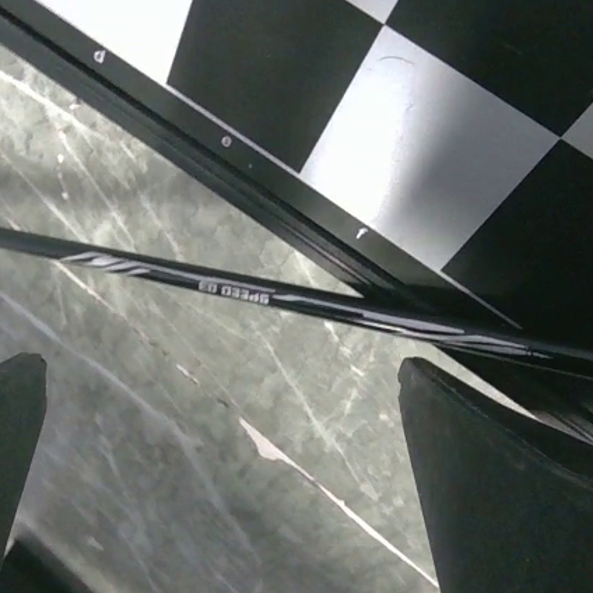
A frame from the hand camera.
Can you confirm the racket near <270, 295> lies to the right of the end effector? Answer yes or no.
Yes.
